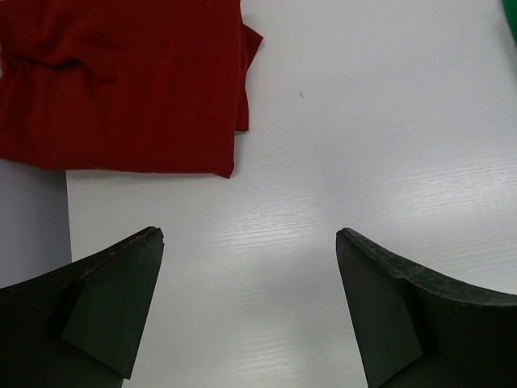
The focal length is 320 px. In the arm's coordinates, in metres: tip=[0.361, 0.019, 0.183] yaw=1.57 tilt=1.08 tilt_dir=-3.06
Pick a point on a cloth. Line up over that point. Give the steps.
Cloth: at (123, 85)
Going straight down, the gripper lands at: (282, 246)
Offset right in the picture ≈ -0.142 m
Offset up in the picture ≈ 0.151 m
Picture right, in the arm's axes = (cos(yaw), sin(yaw)) = (cos(1.57), sin(1.57)) = (0.001, 1.000)
Picture up, in the arm's axes = (-sin(yaw), cos(yaw)) = (-1.000, 0.001)
Move = offset right · picture right + offset up · picture up = -0.142 · (0.001, 1.000) + 0.151 · (-1.000, 0.001) = (-0.151, -0.142) m
New position = tip + move = (0.361, 0.019) + (-0.151, -0.142) = (0.210, -0.123) m
Length of the move = √((-0.151)² + (-0.142)²) = 0.207 m
Lined up before moving (within 0.02 m)? 0.207 ≥ 0.02, so no
